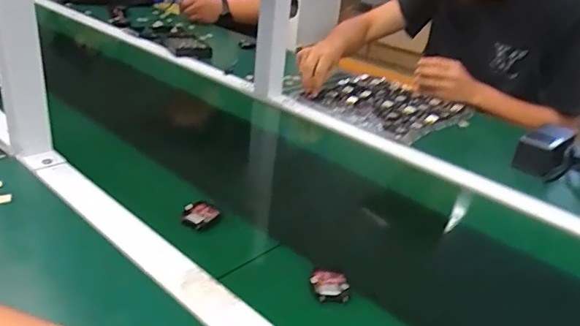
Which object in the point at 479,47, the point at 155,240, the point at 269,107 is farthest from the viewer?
the point at 479,47

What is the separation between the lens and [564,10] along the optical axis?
1.072m

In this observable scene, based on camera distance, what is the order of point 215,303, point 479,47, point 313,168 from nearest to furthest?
point 215,303 < point 313,168 < point 479,47

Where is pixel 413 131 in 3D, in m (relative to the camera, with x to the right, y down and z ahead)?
(0.213, -0.055, 0.863)

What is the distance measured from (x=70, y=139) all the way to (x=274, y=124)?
0.365 metres

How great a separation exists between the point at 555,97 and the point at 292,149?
62.7 centimetres

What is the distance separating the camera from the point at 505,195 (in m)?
0.708

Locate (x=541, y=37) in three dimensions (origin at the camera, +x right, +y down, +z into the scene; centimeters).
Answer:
(55.9, -27.8, 111.1)

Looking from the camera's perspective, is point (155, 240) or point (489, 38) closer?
point (155, 240)

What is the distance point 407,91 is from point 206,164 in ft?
3.853

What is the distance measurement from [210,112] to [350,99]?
1.022 m

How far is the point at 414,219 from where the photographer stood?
1.162 meters

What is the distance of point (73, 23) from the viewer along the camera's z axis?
1525 mm

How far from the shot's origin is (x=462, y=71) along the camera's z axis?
1105 mm

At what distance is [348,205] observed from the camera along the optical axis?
3.799 feet

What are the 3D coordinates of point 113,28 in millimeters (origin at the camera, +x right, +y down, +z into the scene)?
(-485, -369, 1374)

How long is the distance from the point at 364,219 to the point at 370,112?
33.9cm

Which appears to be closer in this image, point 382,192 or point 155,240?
point 155,240

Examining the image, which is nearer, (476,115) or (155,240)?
(155,240)

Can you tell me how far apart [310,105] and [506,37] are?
535 millimetres

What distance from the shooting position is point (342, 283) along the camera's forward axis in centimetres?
49.3

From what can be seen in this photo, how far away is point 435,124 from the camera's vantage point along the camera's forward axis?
2.965 ft

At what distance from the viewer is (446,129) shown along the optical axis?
0.885m
